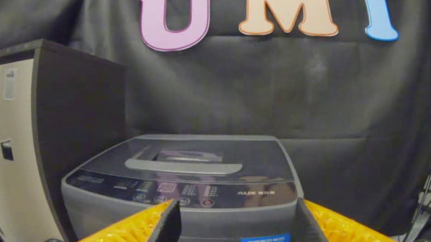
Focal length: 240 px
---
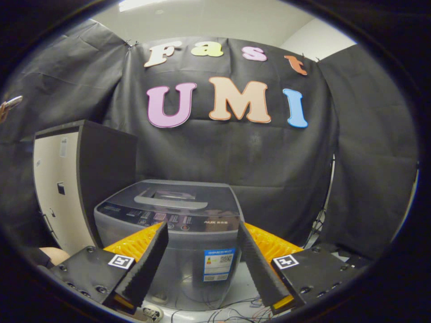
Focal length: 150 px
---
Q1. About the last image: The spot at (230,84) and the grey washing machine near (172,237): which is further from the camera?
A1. the spot at (230,84)

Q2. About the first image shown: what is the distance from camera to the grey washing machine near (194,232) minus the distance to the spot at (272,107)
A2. roughly -484 mm

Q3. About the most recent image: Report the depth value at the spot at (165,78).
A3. roughly 721 mm

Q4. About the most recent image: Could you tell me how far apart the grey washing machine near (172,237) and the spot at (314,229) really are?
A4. roughly 1265 mm

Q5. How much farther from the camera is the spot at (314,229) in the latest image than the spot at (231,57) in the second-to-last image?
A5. 179 mm

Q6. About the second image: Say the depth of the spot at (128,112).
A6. roughly 737 mm

